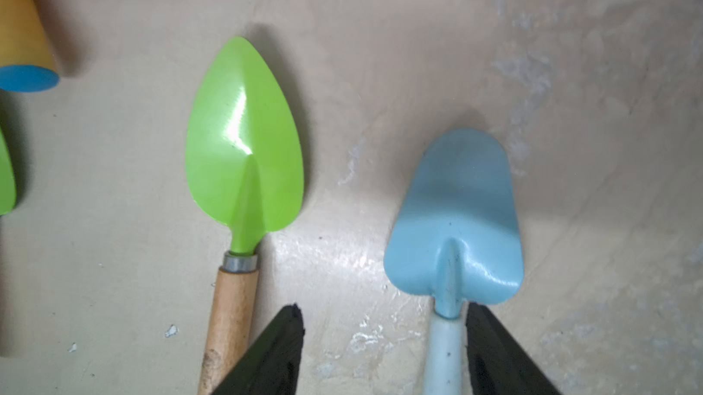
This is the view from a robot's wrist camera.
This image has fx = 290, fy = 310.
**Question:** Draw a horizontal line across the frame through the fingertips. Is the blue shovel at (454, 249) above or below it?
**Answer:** In the frame, the blue shovel at (454, 249) is above the fingertips.

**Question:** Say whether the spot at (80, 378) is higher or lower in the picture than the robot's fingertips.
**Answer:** The spot at (80, 378) is lower in the picture.

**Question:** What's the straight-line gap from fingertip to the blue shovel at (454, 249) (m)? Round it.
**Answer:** About 0.07m.

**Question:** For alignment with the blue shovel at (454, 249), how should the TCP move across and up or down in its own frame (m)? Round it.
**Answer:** The gripper should go 0.04m right and 0.02m down.

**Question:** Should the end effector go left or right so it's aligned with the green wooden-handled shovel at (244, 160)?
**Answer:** Left, as far as I can tell.

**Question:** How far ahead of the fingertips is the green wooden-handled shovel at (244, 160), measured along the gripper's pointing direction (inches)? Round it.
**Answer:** About 4in along the axis.

